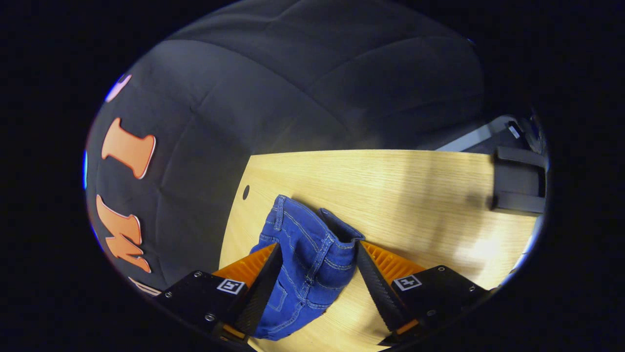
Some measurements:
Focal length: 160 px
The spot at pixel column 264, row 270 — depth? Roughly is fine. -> 9 centimetres
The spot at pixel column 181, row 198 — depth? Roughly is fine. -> 41 centimetres
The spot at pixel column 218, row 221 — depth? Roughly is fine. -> 52 centimetres
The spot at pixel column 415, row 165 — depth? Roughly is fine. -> 16 centimetres
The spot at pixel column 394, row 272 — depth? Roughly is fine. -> 8 centimetres
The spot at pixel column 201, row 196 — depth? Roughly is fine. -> 47 centimetres
